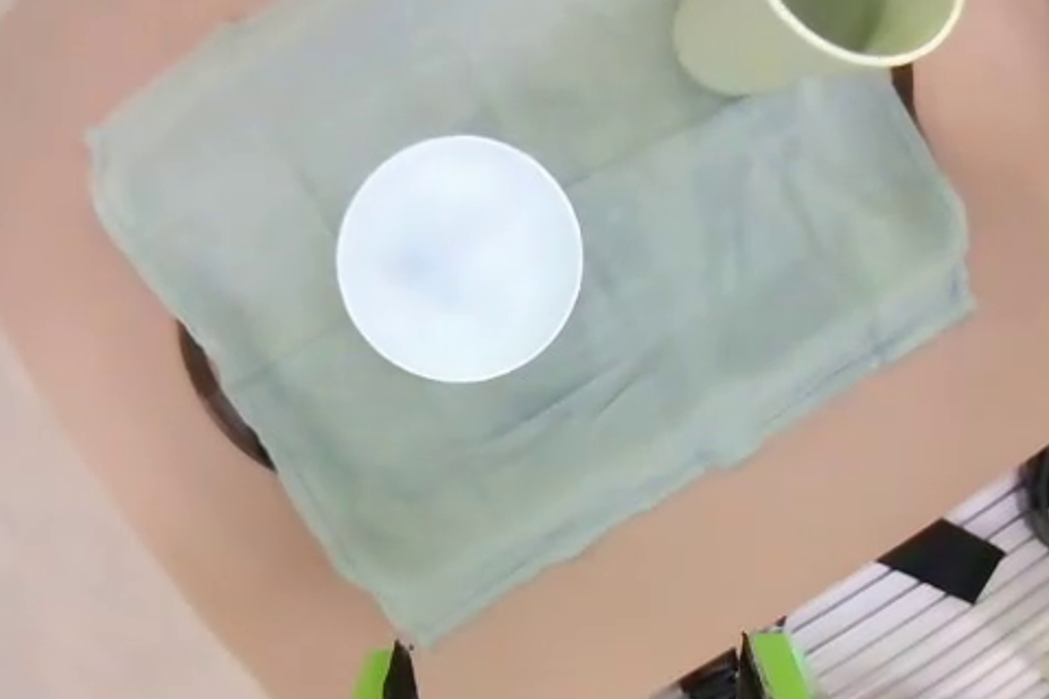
The blue bowl has a depth from the camera of 356 mm.
To fit around the blue bowl, the fingers should spread 115 mm.
